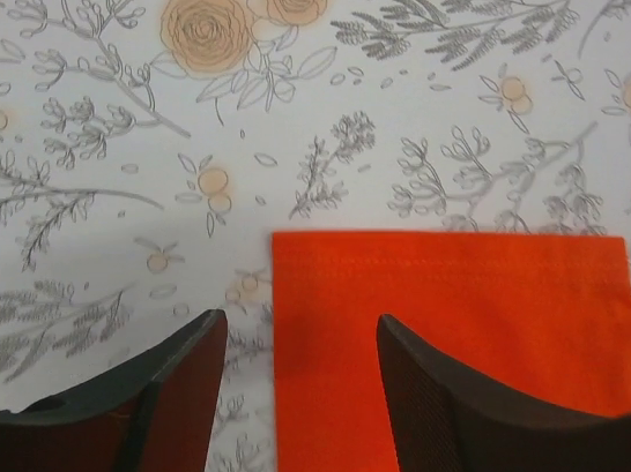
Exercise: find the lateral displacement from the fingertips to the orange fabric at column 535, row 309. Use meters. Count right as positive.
+0.105
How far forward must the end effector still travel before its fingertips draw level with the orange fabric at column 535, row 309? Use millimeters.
32
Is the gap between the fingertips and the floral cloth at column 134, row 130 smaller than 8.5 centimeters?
no
